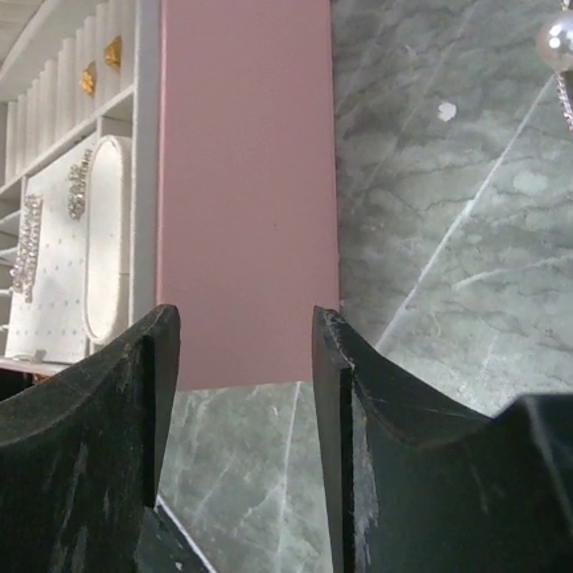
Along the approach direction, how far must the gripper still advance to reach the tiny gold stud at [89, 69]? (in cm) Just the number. 14.7
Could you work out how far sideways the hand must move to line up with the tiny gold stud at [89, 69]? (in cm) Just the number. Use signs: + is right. -7.5
